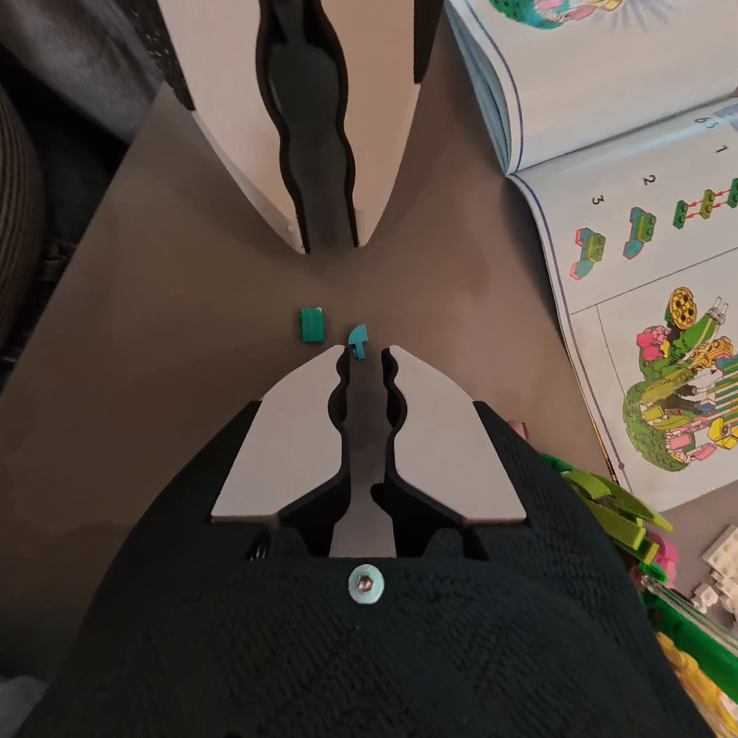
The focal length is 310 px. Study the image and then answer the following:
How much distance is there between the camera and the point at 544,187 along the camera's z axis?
149 mm

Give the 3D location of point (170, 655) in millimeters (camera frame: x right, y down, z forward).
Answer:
(-27, 39, 43)

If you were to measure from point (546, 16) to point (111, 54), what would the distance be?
247 mm

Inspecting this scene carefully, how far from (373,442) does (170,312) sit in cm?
12.0

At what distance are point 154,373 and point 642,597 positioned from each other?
0.251m

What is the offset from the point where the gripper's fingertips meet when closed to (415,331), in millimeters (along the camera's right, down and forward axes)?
(24, -11, 14)

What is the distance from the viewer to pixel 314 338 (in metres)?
0.150

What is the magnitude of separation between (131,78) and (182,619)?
30.4 centimetres

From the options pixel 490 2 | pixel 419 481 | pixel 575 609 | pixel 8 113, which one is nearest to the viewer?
pixel 575 609

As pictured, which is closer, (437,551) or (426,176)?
(437,551)

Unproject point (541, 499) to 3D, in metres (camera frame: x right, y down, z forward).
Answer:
(0.037, 0.028, 0.067)

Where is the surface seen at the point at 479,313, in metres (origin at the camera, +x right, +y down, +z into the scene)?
(0.057, -0.029, 0.160)

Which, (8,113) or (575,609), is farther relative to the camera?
(8,113)

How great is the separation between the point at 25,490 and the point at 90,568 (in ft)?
0.162

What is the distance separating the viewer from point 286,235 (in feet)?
0.417

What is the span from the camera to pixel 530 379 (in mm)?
161

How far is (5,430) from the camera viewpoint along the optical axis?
15.0 centimetres

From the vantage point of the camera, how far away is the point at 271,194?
112 mm

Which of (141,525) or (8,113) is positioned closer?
(141,525)

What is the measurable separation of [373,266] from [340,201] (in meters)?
0.037

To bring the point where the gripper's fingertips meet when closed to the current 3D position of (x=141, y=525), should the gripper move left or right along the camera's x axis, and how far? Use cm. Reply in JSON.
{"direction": "left", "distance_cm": 4.5}

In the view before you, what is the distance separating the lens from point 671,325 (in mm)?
162

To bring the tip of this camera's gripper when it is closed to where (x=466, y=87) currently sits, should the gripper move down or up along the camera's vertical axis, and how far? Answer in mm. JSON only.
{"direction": "up", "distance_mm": 134}

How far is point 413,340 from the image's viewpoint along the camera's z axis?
0.521 ft

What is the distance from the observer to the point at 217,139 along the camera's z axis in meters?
0.100

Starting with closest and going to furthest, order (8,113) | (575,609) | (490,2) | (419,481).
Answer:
(575,609) < (419,481) < (490,2) < (8,113)

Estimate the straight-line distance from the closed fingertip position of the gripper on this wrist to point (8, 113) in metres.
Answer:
0.249
